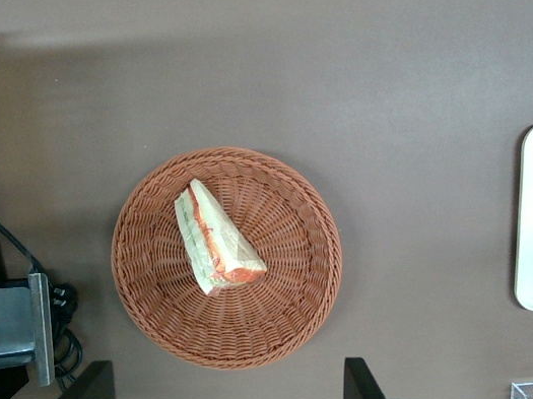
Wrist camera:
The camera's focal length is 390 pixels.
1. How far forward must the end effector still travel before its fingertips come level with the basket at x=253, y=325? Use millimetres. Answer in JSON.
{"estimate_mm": 378}
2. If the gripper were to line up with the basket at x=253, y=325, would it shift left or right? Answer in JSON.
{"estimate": "left"}
